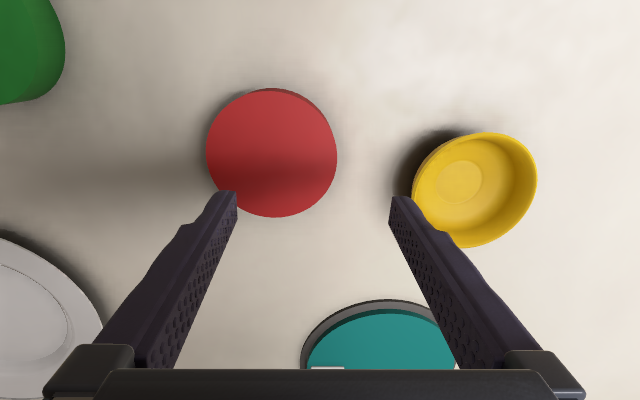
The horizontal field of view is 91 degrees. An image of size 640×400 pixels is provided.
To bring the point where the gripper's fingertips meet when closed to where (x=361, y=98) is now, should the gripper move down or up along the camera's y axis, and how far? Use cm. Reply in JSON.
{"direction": "up", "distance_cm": 8.5}

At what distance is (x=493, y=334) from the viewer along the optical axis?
82 mm

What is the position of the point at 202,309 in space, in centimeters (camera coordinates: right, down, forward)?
(-12.4, 11.5, 33.3)

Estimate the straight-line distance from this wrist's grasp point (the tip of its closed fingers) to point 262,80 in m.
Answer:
0.129

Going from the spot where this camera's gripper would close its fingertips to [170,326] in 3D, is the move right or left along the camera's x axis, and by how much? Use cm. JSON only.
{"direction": "left", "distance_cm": 3.6}

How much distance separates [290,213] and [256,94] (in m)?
0.096

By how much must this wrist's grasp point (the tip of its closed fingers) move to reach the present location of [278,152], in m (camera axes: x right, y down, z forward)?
(-0.029, -0.040, 0.072)

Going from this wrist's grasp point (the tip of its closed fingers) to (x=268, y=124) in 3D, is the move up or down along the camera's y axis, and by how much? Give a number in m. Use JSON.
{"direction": "up", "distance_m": 0.059}

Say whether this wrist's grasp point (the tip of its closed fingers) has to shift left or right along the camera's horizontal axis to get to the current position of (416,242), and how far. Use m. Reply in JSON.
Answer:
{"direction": "right", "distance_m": 0.042}

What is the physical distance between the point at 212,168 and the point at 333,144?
0.095 m

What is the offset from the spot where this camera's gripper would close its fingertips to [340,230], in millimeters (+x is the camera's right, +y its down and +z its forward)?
(22, 25, 132)

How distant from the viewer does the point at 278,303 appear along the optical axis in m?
0.333

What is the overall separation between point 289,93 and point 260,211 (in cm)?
9.6

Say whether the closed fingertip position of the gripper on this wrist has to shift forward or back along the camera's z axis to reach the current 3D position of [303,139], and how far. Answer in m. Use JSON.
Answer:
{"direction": "forward", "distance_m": 0.069}

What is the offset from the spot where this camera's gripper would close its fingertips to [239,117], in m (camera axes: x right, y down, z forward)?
(-0.055, -0.064, 0.060)

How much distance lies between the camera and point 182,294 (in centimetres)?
9.2

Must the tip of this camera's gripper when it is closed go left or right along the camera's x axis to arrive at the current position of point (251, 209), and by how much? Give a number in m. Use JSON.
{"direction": "left", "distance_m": 0.053}

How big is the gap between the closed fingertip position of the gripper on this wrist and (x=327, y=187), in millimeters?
87

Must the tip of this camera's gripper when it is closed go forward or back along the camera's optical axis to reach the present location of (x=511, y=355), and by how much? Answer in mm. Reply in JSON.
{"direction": "back", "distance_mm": 93}

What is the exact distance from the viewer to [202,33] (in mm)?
228
